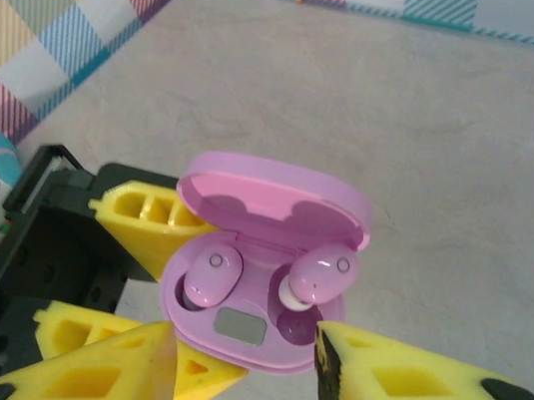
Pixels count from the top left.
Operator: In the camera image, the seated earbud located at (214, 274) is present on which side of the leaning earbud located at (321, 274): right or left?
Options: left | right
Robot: left
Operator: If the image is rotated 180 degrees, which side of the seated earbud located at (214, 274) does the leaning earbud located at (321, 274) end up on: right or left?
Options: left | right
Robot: left
